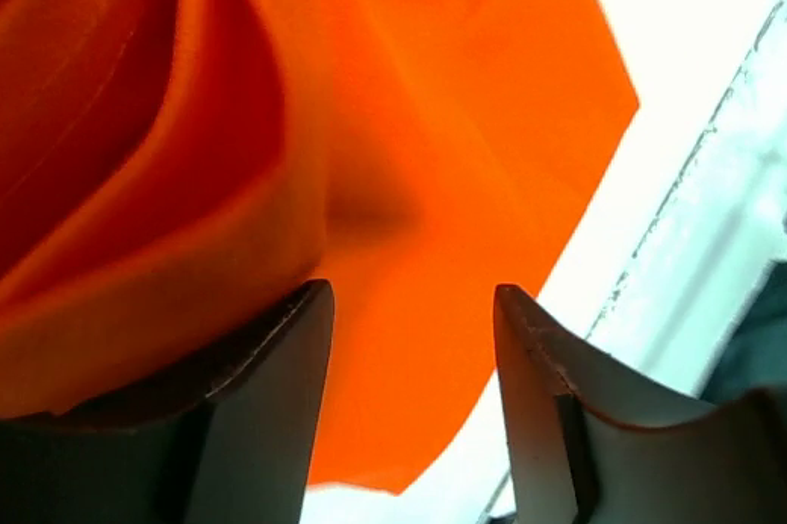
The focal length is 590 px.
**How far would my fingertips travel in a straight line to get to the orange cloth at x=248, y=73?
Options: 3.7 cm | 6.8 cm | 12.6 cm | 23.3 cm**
6.8 cm

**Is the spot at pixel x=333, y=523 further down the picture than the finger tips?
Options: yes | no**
yes

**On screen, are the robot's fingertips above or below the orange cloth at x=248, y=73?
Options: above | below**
below

